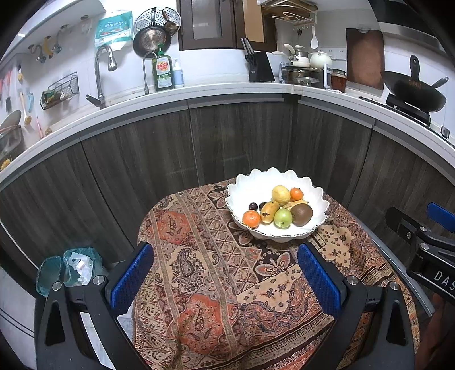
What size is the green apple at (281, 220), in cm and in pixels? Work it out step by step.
Real size ≈ 5.3 cm
Opposite edges: (280, 228), (285, 208)
Apparent size = √((285 - 280)² + (228 - 208)²) = 21 px
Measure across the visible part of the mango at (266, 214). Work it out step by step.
Real size ≈ 6.2 cm
Opposite edges: (263, 223), (273, 201)
Apparent size = √((273 - 263)² + (223 - 201)²) = 24 px
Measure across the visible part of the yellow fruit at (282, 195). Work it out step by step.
Real size ≈ 6.2 cm
Opposite edges: (272, 189), (290, 201)
Apparent size = √((290 - 272)² + (201 - 189)²) = 22 px
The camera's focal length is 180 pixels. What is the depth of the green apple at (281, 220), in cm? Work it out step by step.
Distance = focal length · real size / apparent size = 180 · 5.3 / 21 = 45.4 cm
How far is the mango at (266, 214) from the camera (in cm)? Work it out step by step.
Distance = focal length · real size / apparent size = 180 · 6.2 / 24 = 46.5 cm
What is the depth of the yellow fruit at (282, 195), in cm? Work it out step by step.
Distance = focal length · real size / apparent size = 180 · 6.2 / 22 = 50.7 cm
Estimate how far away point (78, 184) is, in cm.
49.4
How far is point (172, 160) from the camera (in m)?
0.614
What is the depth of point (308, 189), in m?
0.502
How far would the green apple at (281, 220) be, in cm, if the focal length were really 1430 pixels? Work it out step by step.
Distance = focal length · real size / apparent size = 1430 · 5.3 / 21 = 360.9 cm
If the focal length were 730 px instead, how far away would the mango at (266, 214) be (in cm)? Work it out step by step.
Distance = focal length · real size / apparent size = 730 · 6.2 / 24 = 188.6 cm
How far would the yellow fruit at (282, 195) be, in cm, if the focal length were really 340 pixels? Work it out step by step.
Distance = focal length · real size / apparent size = 340 · 6.2 / 22 = 95.8 cm
